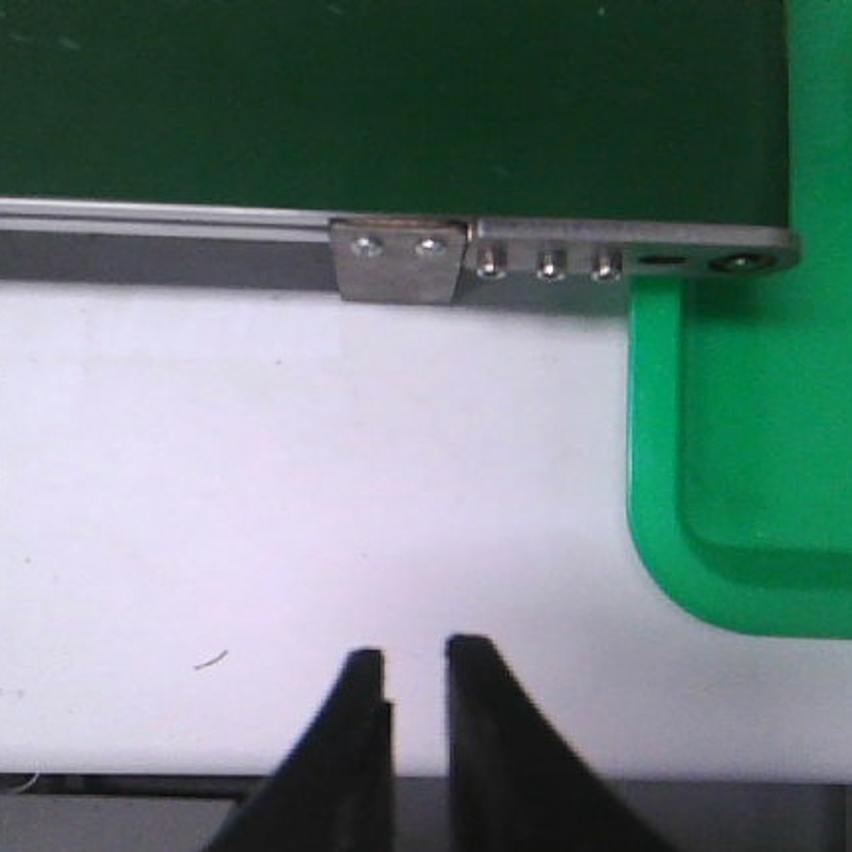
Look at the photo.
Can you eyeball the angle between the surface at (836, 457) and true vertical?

approximately 89 degrees

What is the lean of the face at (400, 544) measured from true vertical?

approximately 90 degrees

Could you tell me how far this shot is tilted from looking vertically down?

approximately 9 degrees

